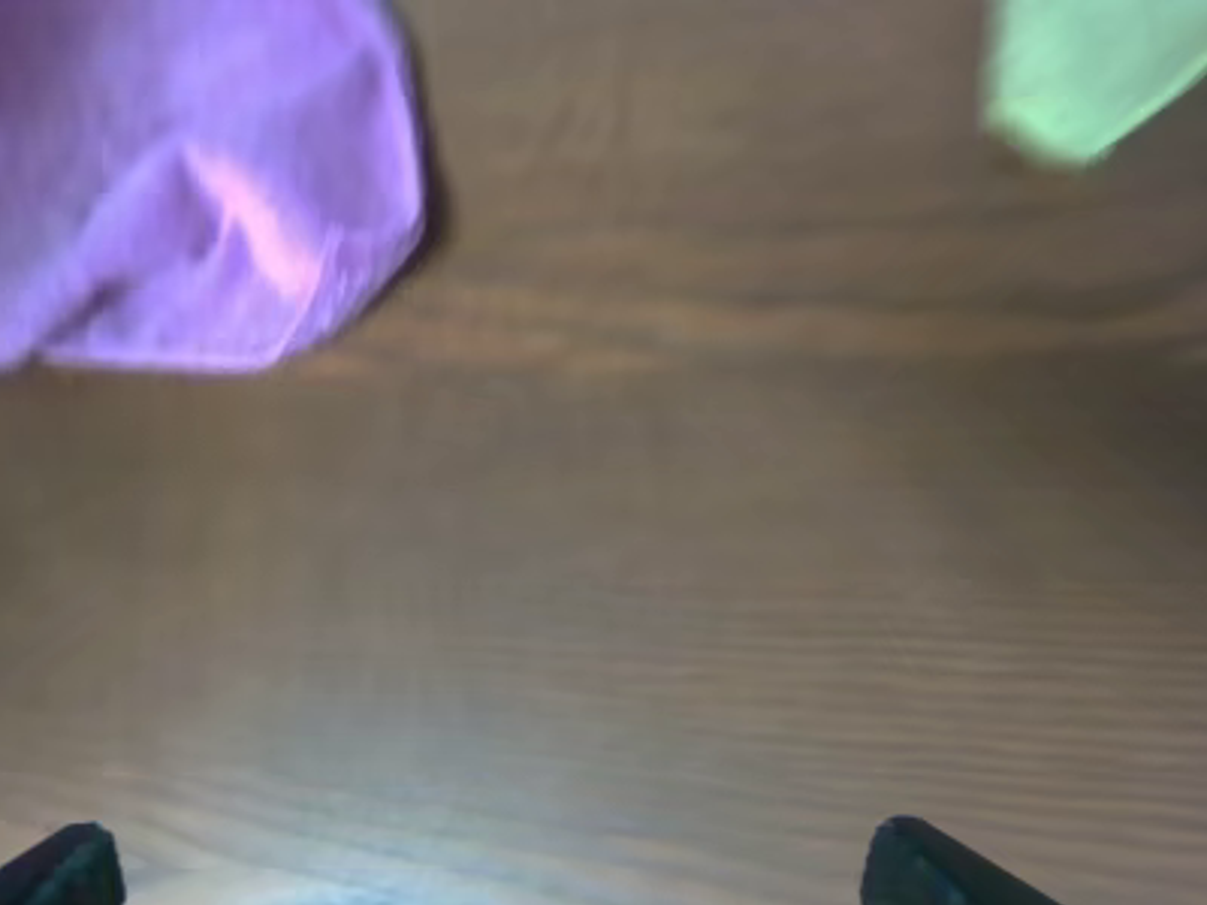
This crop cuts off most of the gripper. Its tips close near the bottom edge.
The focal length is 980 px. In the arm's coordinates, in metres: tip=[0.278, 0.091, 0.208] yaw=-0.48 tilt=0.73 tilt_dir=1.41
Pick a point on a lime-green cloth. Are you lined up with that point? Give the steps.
Lime-green cloth: pixel (1096, 58)
Spot straight below the gripper: (671, 830)
Gap right in the image ≈ 0.140 m
Gap up in the image ≈ 0.232 m
Image right, in the arm's axes = (cos(yaw), sin(yaw)) = (cos(-0.48), sin(-0.48)) = (0.887, -0.462)
Image up, in the arm's axes = (-sin(yaw), cos(yaw)) = (0.462, 0.887)
Move = gap right · image right + gap up · image up = 0.140 · (0.887, -0.462) + 0.232 · (0.462, 0.887) = (0.231, 0.141) m
New position = tip + move = (0.278, 0.091) + (0.231, 0.141) = (0.509, 0.232) m
Distance to move = √(0.231² + 0.141²) = 0.271 m
Lined up (within 0.02 m)? 0.271 ≥ 0.02, so no
